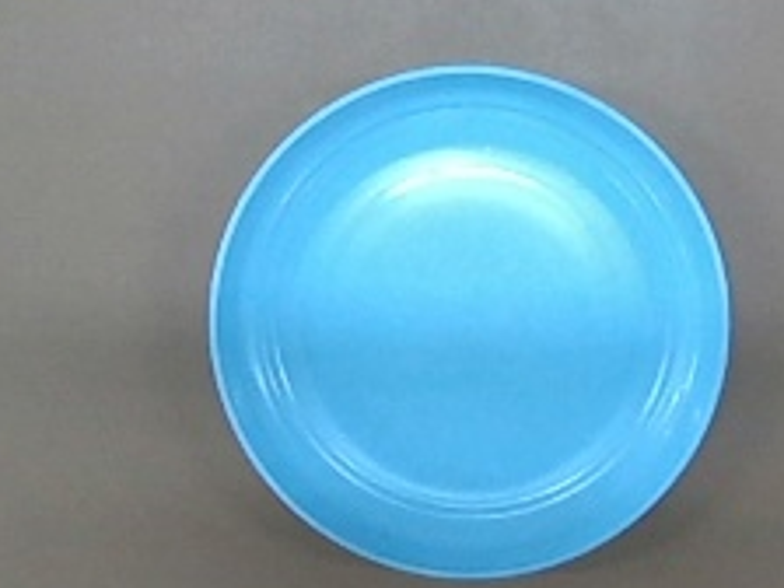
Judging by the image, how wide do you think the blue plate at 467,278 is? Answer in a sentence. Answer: To fit around the blue plate at 467,278, the fingers should spread 19.6 cm.
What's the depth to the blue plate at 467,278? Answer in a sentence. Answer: The blue plate at 467,278 is at a depth of 53.1 cm.
